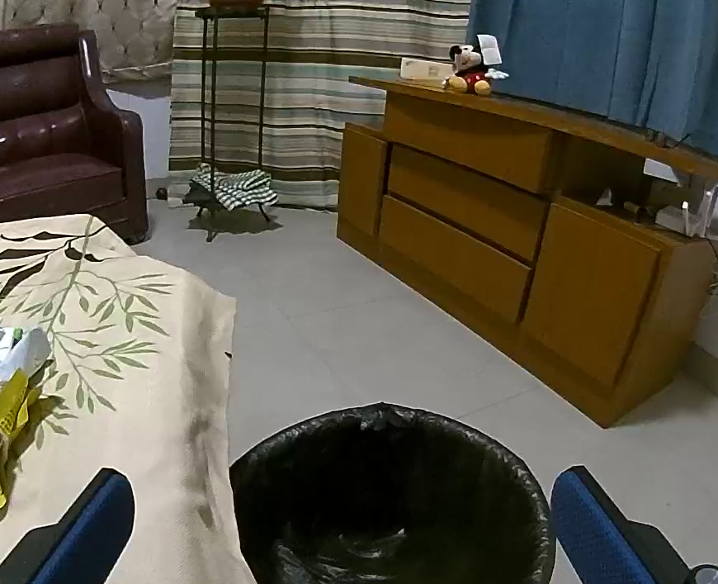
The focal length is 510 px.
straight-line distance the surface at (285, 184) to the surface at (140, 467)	2.20m
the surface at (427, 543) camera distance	0.40m
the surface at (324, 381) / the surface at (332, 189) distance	1.32m
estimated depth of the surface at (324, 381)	1.26m
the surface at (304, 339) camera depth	1.43m
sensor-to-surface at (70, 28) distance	1.88m
